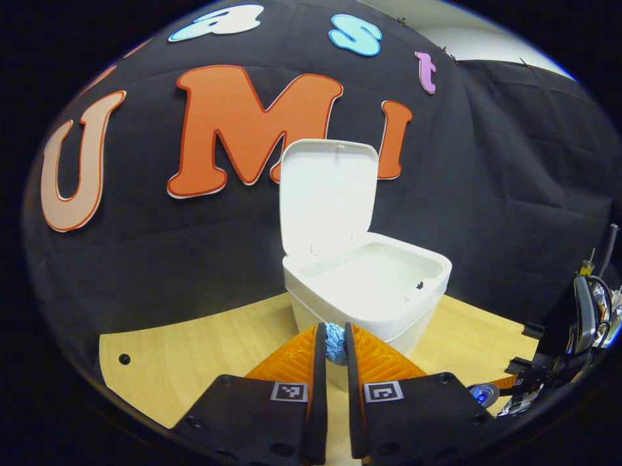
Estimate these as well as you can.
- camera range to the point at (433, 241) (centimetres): 79.9
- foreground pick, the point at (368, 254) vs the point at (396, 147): point at (368, 254)
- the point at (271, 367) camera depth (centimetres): 7.9
